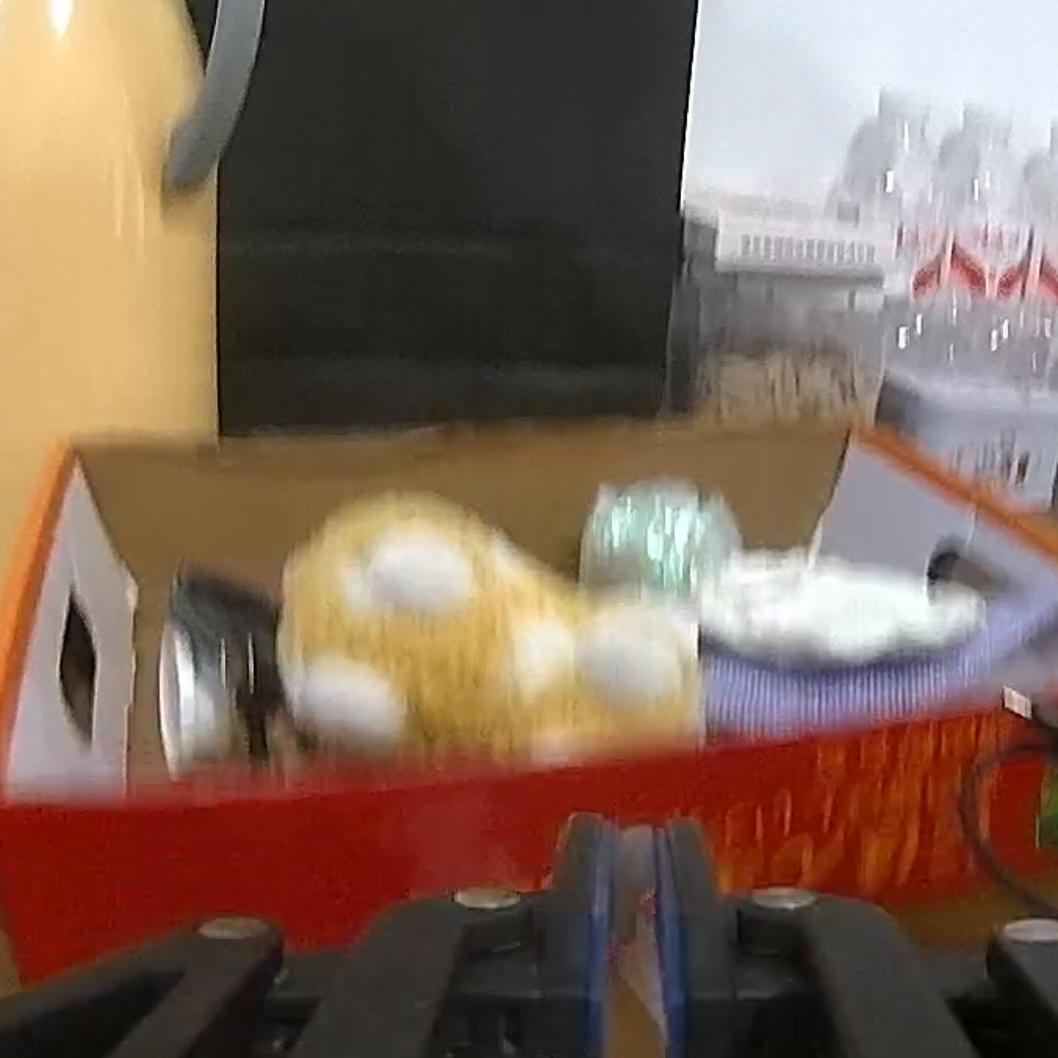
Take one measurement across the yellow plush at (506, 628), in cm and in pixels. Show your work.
Actual size: about 9.5 cm
Edges: (281, 619), (694, 636)
Size in pixels = sqrt((694 - 281)^2 + (636 - 619)^2) = 413 px
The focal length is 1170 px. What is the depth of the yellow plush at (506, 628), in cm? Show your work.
Depth = focal length * actual size / size in pixels = 1170 * 9.5 / 413 = 26.9 cm
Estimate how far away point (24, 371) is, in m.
0.38
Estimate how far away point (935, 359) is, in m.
0.70
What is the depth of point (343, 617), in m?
0.25
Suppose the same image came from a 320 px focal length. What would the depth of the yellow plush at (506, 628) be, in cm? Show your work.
Depth = focal length * actual size / size in pixels = 320 * 9.5 / 413 = 7.4 cm
